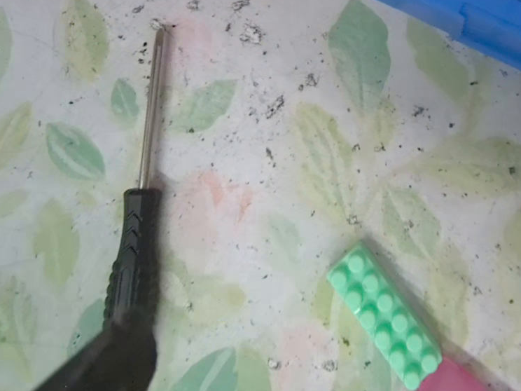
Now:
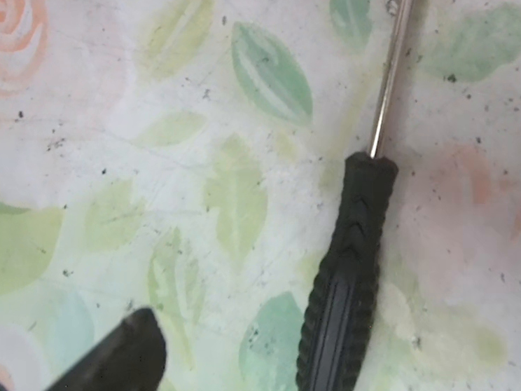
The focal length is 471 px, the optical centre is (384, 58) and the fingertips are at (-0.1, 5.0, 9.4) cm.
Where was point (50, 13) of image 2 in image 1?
out of view
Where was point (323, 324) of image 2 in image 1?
[115, 303]
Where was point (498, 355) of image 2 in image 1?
[241, 299]
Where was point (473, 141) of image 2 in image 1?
[208, 166]
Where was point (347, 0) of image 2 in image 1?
[121, 95]
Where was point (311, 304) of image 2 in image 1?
[108, 294]
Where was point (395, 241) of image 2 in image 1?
[168, 242]
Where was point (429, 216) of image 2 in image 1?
[188, 220]
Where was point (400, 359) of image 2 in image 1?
[180, 322]
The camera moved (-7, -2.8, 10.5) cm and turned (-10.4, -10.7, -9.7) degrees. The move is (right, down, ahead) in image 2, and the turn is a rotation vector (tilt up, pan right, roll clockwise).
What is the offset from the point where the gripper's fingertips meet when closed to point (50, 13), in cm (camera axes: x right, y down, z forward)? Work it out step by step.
In image 1: out of view, so can't triangulate
Depth by eye ≈ 16.5 cm
Right of the camera = (x − centre x) × depth ÷ focal length = (50 − 384) × 16.5 ÷ 471 = -11.7 cm
Down from the camera = (y − centre y) × depth ÷ focal length = (13 − 58) × 16.5 ÷ 471 = -1.6 cm
Offset = (right, down, depth) − fingertips = (-11.7, -1.6, 16.5) − (-0.1, 5.0, 9.4) = (-11.6, -6.6, 7.1) cm
Between the fingers? no
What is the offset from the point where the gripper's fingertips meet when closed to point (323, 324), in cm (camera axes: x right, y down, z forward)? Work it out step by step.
In image 1: (115, 303)
Lens distortion: small
Without the rotation = (115, 303) rotated by (10.4, 10.7, 9.7) degrees = (209, 154)
Shift in y = 154 − 324 = -170 px
Pixels from centre = 154 − 58 = 96 px
Depth = (focal length × move down − pixels from centre × move ahead) ÷ shift = (471 × (-2.8) − 96 × 10.5) ÷ (-170) = (-1318.8 − 1008) ÷ (-170) = -2326.8 ÷ (-170) = 13.7 cm
Right of the camera ≈ -1.8 cm
Down from the camera ≈ 7.2 cm
Offset = (right, down, depth) − fingertips = (-1.8, 7.2, 13.7) − (-0.1, 5.0, 9.4) = (-1.7, 2.2, 4.3) cm
Between the fingers? no
